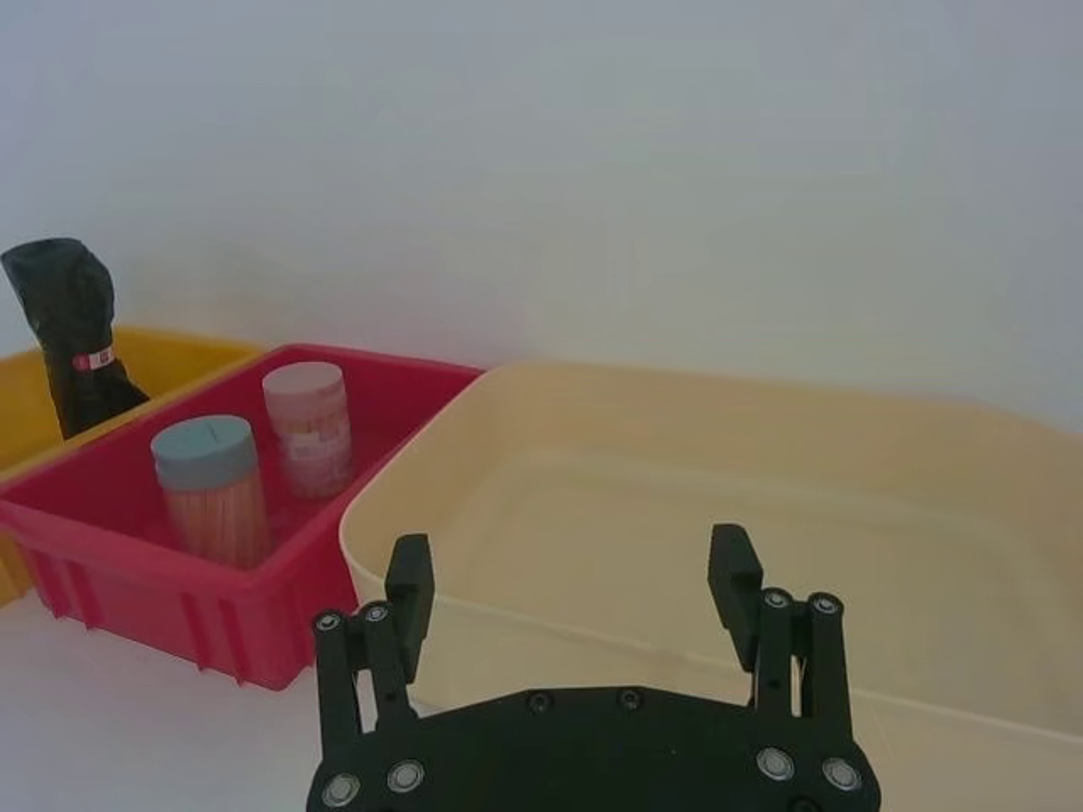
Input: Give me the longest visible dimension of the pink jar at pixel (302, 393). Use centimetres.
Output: 8.9
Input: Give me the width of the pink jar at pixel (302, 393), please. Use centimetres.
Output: 4.6
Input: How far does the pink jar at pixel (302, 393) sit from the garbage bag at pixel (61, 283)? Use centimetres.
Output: 16.2
